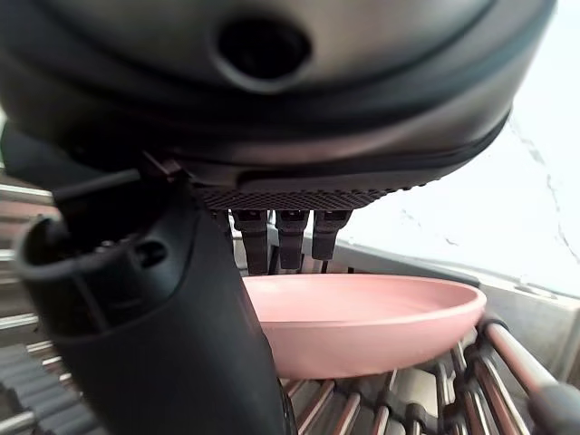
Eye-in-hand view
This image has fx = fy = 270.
Q: Now find how far the surface at (492,130) is from the surface at (136,340). Round it.
A: approx. 3 in
Q: From the camera, how far is the surface at (357,298)? Round it.
A: approx. 10 in
Q: how far is the surface at (346,180) from the surface at (576,222) in real life
Round it.
A: approx. 16 in
